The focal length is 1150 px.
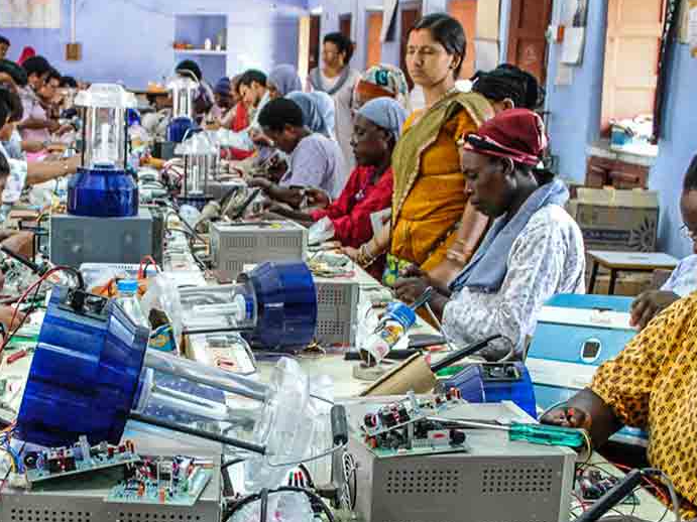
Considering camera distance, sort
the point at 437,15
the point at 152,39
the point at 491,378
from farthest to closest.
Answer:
the point at 152,39 → the point at 437,15 → the point at 491,378

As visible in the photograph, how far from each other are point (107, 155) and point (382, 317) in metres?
4.05

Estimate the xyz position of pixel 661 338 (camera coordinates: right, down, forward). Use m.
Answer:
(0.63, 0.16, 2.46)

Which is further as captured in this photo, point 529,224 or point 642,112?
point 642,112

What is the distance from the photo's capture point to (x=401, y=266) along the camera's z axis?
4.56 metres

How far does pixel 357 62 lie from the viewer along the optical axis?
13276 millimetres

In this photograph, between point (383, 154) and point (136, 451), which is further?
point (383, 154)

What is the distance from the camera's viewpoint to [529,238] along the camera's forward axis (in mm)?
3457

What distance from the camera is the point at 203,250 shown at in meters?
4.73

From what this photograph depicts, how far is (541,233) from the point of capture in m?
3.44

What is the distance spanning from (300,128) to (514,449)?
529 centimetres

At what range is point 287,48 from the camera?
57.8 ft

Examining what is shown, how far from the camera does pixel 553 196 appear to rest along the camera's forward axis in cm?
357

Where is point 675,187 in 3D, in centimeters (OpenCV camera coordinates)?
(156, -35, 591)

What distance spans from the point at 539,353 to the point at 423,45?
8.58 ft

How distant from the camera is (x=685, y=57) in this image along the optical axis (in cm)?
589

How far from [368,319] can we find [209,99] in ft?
29.5

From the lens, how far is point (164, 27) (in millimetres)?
17484

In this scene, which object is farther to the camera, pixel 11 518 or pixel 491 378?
pixel 491 378

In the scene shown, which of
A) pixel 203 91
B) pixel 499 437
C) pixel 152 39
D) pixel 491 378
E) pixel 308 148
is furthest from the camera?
pixel 152 39

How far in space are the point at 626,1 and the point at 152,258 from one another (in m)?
4.00

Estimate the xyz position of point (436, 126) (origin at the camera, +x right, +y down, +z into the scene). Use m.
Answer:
(0.32, -0.50, 4.38)

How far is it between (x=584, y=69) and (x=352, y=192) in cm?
185
